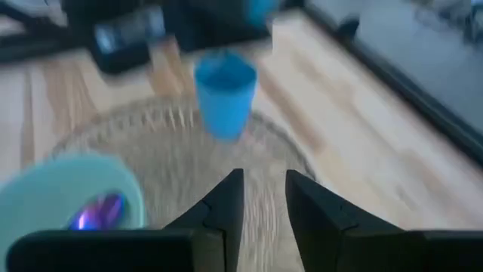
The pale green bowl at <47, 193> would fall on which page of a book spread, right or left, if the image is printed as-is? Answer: left
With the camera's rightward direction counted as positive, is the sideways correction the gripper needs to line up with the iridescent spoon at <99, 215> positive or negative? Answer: negative
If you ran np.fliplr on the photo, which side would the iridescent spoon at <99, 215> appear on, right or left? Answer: right
